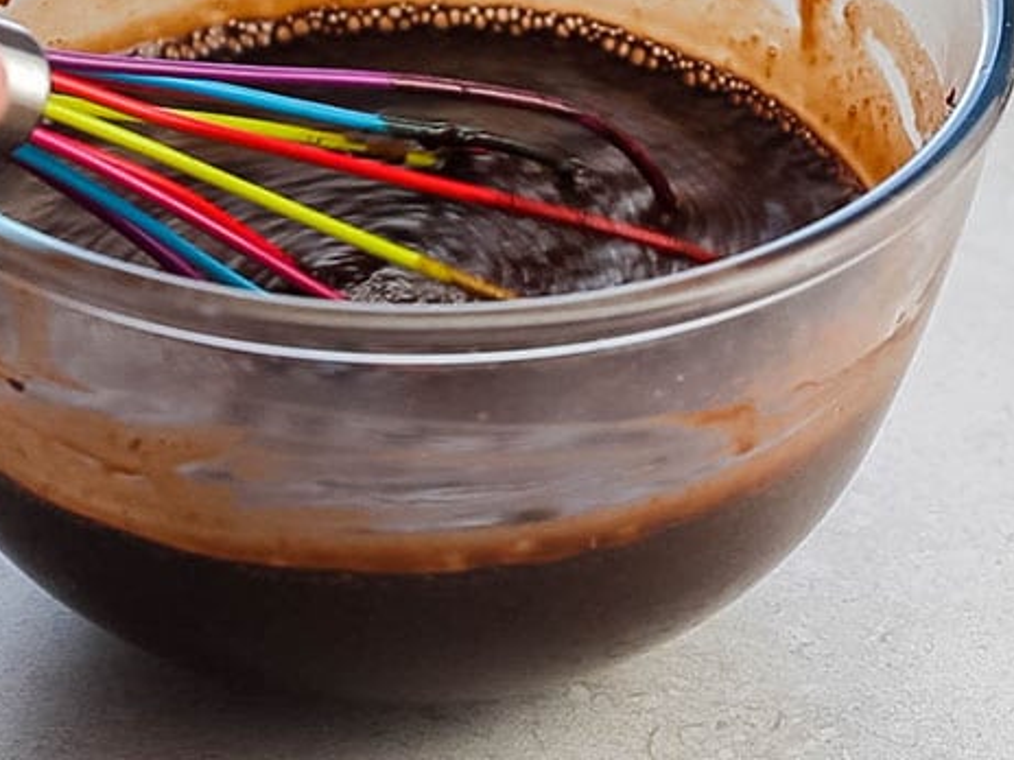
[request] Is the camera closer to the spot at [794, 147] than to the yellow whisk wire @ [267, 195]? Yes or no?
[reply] no
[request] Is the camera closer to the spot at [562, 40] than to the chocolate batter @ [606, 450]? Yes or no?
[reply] no
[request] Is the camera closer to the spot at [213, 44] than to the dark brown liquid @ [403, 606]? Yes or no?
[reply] no
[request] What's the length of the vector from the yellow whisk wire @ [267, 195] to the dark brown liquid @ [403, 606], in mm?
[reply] around 77 mm
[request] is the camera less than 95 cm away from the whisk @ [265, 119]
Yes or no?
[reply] yes
